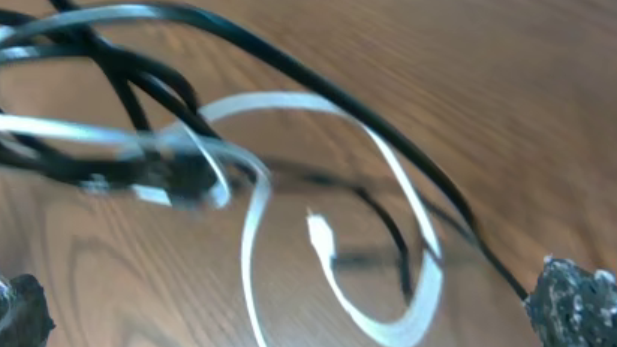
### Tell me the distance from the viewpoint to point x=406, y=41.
Approx. 41.8 centimetres

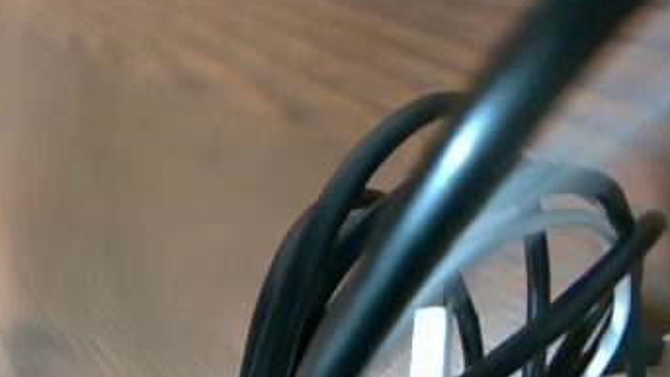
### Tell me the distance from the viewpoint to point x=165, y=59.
Approx. 36.5 centimetres

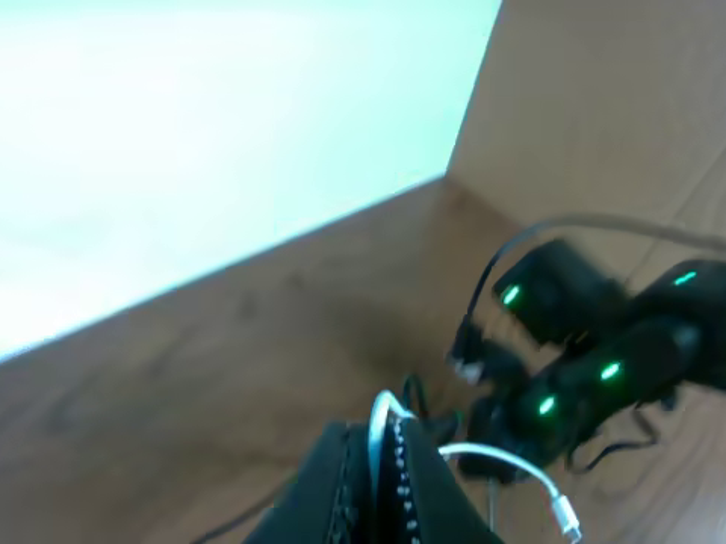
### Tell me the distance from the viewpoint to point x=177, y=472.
Approx. 47.9 centimetres

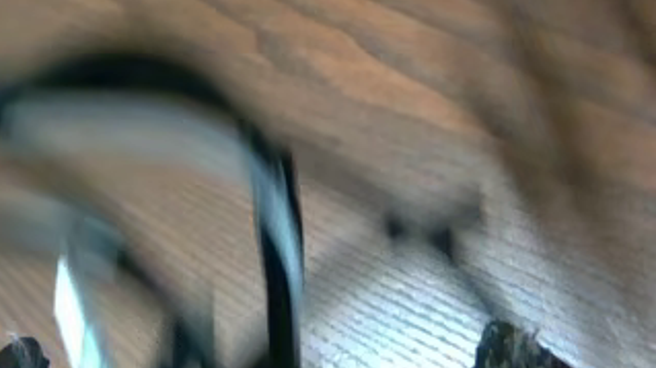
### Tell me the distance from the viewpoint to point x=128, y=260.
Approx. 28.9 centimetres

